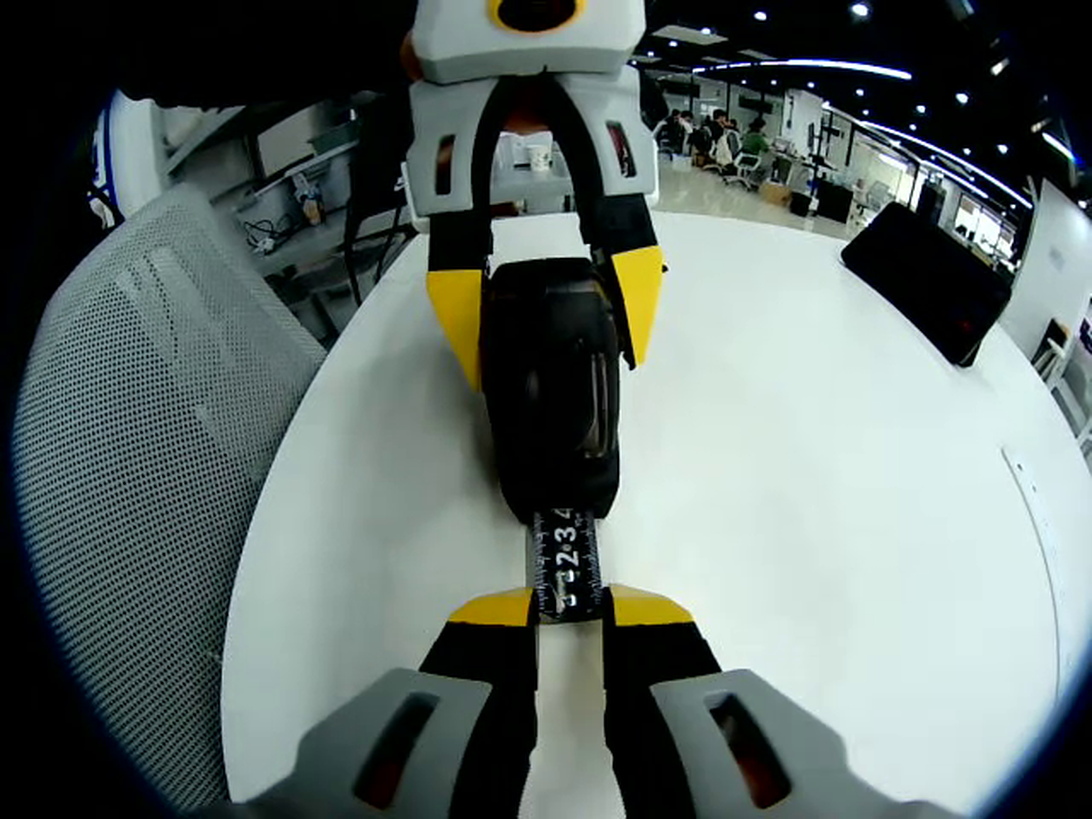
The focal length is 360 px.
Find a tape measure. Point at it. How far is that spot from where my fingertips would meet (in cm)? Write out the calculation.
Where the fingertips would meet: at (570, 583), depth: about 12.5 cm
Tape measure: at (567, 553), depth: about 12.3 cm
Ahead = object depth - fingertip depth = 12.3 - 12.5 = -0.2 cm
Right of the fingertips: about -0.1 cm
Down from the fingertips: about -1.4 cm
Straight-line distance = sqrt(ahead^2 + right^2 + down^2) = sqrt((-0.2)^2 + (-0.1)^2 + (-1.4)^2) = 1.4 cm
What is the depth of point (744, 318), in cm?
24.3
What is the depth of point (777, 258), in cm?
33.1
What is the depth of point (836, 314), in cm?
25.4
